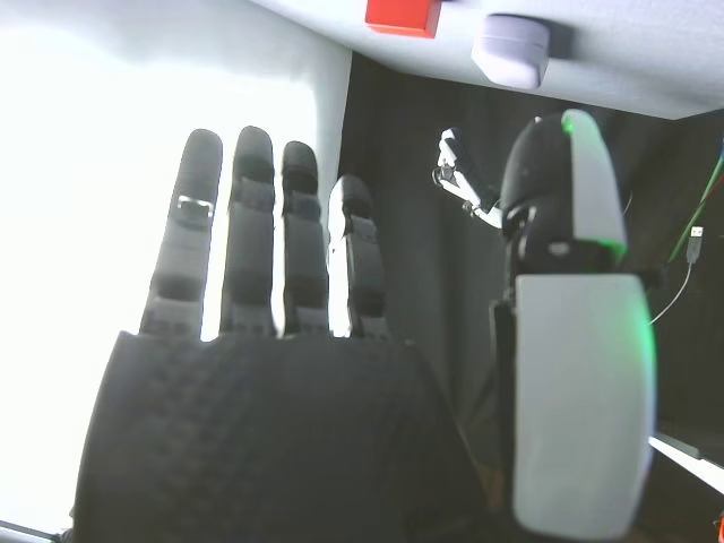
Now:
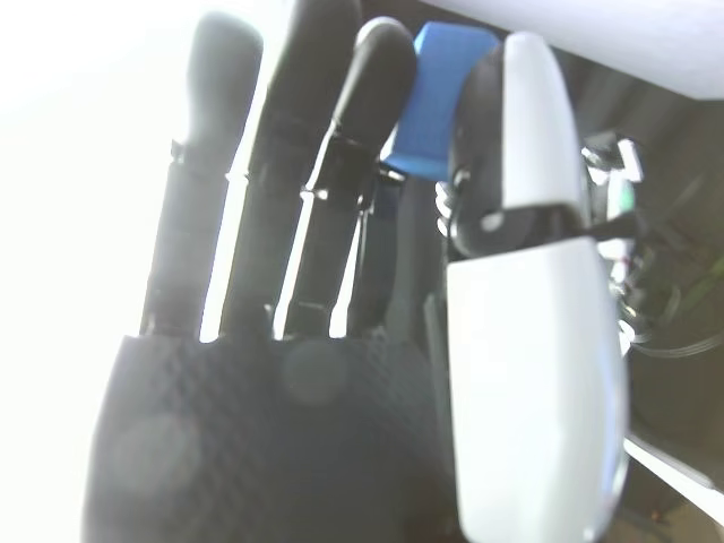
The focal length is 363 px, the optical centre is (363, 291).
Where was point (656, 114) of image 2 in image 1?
[640, 136]
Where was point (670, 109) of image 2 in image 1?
[652, 130]
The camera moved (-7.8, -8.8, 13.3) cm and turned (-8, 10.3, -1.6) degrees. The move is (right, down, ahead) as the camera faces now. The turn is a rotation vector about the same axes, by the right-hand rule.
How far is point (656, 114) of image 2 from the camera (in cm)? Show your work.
Same point in image 1: (640, 136)
Lens distortion: too large to triangulate
Estimated depth ≈ 60.6 cm
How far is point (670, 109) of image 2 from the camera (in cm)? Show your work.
Same point in image 1: (652, 130)
Lens distortion: too large to triangulate
Estimated depth ≈ 59.6 cm
